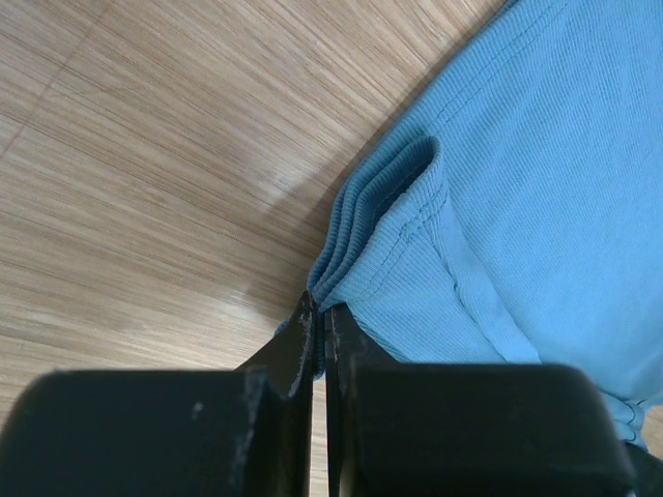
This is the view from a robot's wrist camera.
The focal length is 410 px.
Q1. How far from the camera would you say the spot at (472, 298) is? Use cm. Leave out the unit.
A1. 19.7

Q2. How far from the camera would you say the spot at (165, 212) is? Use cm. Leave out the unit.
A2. 12.7

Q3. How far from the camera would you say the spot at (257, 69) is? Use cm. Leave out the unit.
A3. 12.0

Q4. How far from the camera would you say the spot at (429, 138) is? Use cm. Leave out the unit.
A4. 14.9

